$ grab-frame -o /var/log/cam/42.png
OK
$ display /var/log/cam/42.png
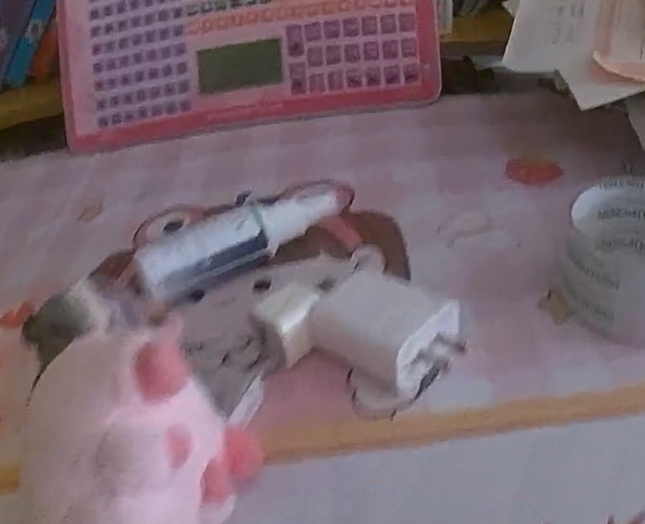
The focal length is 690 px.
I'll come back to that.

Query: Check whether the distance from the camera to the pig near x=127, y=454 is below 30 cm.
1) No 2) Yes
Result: 2)
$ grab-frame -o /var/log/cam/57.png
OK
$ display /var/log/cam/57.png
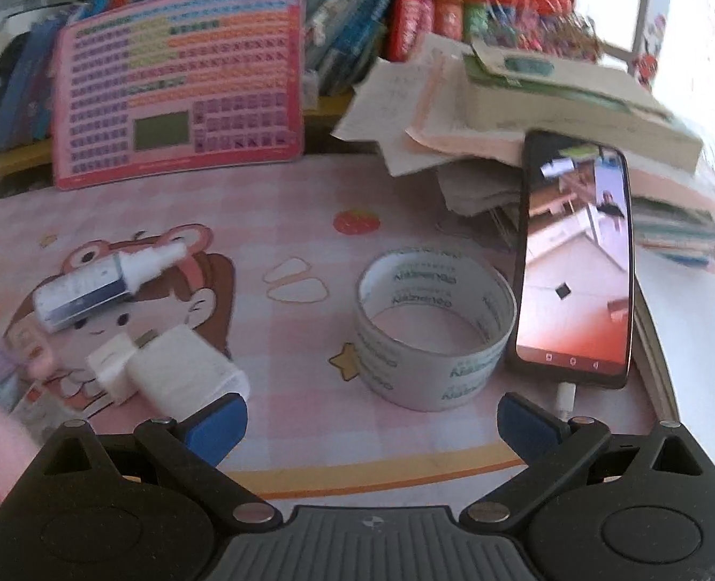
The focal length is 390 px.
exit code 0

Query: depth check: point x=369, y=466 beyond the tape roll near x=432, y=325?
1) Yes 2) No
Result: 2)
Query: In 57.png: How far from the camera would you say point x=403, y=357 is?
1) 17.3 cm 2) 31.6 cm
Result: 1)
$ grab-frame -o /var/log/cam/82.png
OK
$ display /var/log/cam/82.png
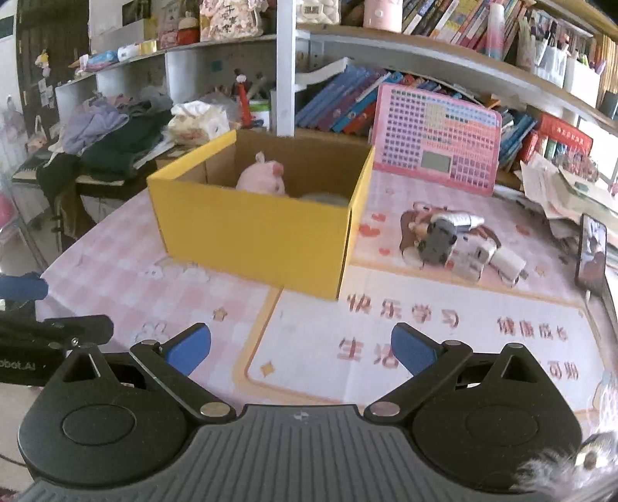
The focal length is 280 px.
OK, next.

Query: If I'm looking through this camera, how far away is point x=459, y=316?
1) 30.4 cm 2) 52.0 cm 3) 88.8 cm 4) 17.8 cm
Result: 1)
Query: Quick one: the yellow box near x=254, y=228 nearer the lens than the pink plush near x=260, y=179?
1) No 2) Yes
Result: 2)
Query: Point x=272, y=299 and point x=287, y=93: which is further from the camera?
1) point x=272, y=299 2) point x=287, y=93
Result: 2)
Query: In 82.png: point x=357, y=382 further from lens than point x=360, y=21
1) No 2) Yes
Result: 1)
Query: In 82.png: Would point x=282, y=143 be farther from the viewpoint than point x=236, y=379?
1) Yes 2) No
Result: 1)
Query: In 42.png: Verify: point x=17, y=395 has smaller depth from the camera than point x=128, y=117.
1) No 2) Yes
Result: 2)
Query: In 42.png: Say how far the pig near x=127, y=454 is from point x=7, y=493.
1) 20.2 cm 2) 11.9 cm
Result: 2)
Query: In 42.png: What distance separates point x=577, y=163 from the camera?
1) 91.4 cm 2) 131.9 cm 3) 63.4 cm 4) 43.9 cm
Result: 4)
